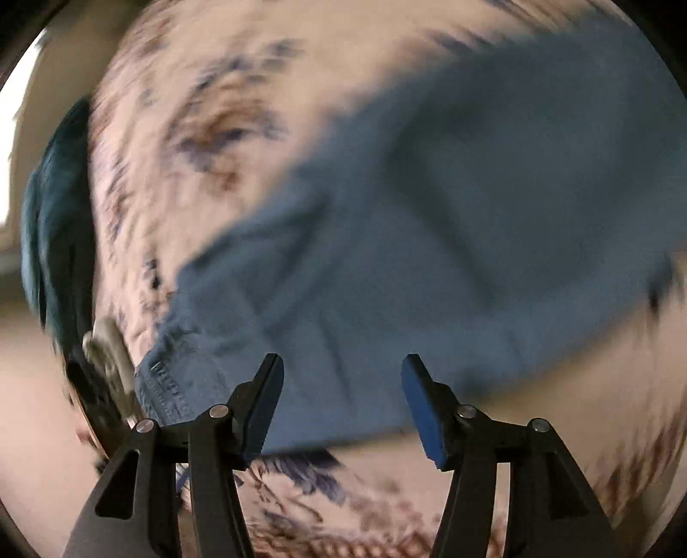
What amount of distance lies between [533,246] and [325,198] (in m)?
0.117

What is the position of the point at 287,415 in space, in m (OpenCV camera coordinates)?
(-0.038, 0.090, 0.176)

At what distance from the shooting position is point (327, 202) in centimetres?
14.8

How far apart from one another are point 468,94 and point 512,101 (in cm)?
2.6

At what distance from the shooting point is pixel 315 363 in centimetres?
16.2

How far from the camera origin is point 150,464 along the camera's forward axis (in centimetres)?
4.7

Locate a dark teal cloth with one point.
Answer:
[51, 206]

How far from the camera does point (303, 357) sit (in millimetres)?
165

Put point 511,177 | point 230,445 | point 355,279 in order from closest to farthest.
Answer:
point 230,445 < point 511,177 < point 355,279

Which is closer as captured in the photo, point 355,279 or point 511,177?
point 511,177

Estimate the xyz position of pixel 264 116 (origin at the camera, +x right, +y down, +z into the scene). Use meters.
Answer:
(-0.061, -0.141, 0.174)

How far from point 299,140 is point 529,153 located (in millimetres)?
145

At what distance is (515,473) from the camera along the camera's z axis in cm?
5.0

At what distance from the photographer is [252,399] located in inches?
3.20

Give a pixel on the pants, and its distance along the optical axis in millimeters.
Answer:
[451, 223], 121 millimeters

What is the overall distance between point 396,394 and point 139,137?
18.98 inches

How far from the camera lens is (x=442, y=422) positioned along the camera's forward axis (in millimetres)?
69

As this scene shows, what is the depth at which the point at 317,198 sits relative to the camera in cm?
15.0

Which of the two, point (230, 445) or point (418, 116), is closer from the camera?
point (230, 445)
